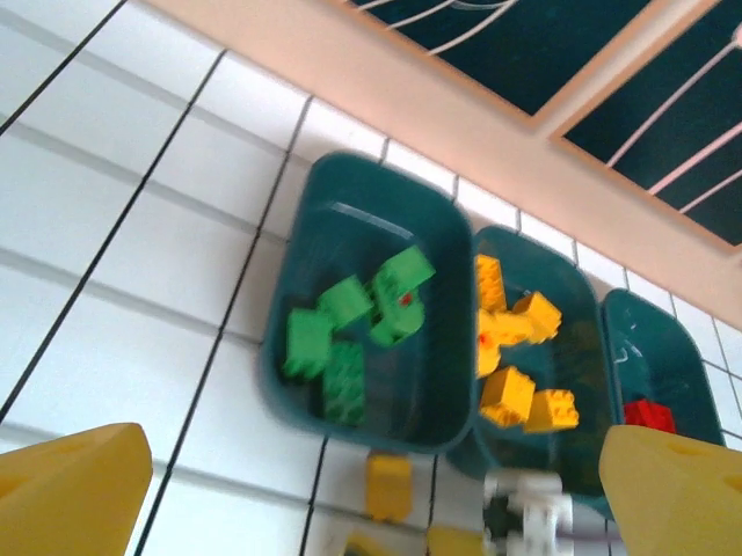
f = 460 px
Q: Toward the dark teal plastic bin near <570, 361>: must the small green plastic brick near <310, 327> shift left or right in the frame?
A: right
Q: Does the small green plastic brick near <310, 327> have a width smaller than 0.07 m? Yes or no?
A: yes
